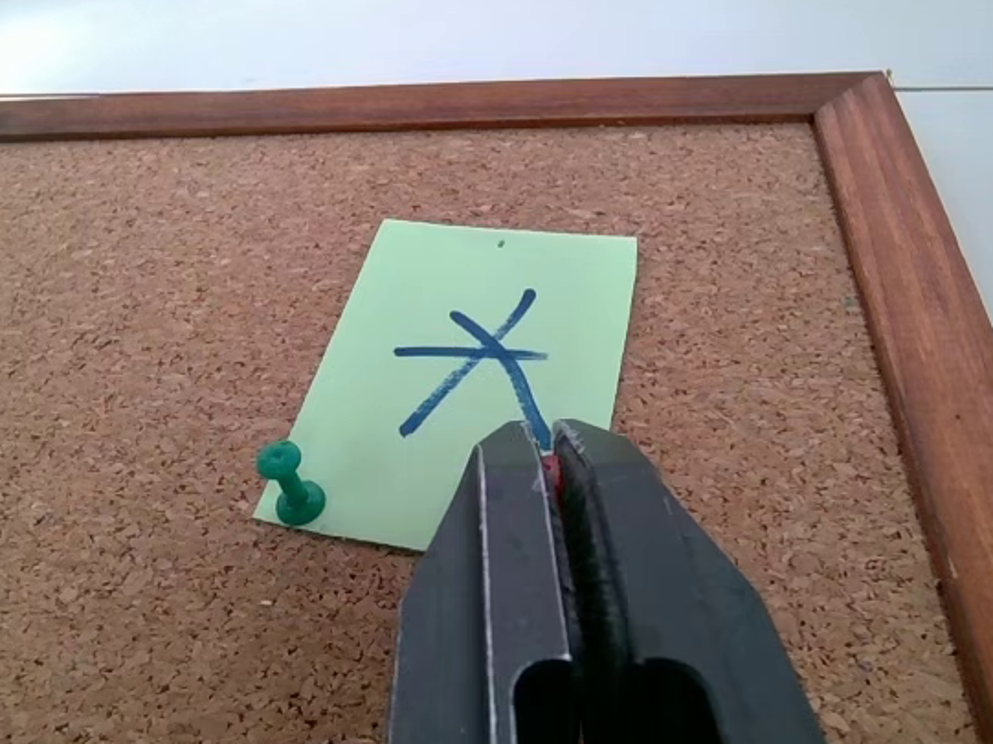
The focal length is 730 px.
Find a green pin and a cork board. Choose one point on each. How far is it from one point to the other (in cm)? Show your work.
Green pin: at (292, 487), depth ≈ 11.2 cm
Cork board: at (103, 338), depth ≈ 14.7 cm
Difference in the image plane ≈ 5.3 cm
Depth difference = 14.7 - 11.2 = 3.5 cm
Total distance = √(difference in the image plane² + depth difference²) = √(5.3² + 3.5²) = 6.4 cm
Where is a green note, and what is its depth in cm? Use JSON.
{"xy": [481, 375], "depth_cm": 13.1}
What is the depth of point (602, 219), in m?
0.15
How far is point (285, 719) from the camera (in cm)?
9.8
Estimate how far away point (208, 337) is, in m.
0.14
